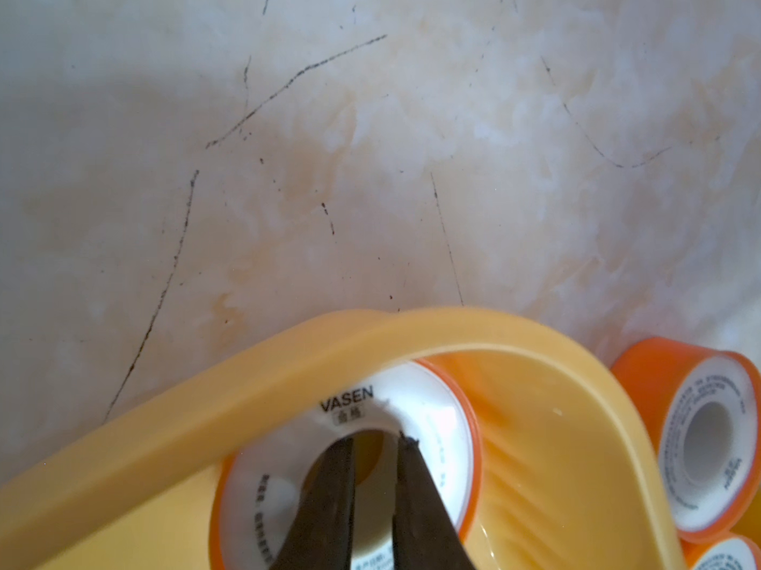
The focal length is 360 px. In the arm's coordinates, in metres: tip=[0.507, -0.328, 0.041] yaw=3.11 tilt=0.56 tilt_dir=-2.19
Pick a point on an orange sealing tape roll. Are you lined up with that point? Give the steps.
Orange sealing tape roll: pixel (698, 394)
Spot straight below the gripper: (366, 463)
Error right in the picture: about 0.134 m
Error up in the picture: about 0.000 m
Picture right, in the arm's axes = (cos(yaw), sin(yaw)) = (cos(3.11), sin(3.11)) = (-1.000, 0.032)
Picture up, in the arm's axes = (-sin(yaw), cos(yaw)) = (-0.032, -1.000)
Move = error right * picture right + error up * picture up = 0.134 * (-1.000, 0.032) + 0.000 * (-0.032, -1.000) = (-0.134, 0.004) m
Goal = tip + move = (0.507, -0.328) + (-0.134, 0.004) = (0.373, -0.324) m
Distance to move = sqrt((-0.134)^2 + 0.004^2) = 0.134 m
Lined up (within 0.02 m)? 0.134 >= 0.02, so no
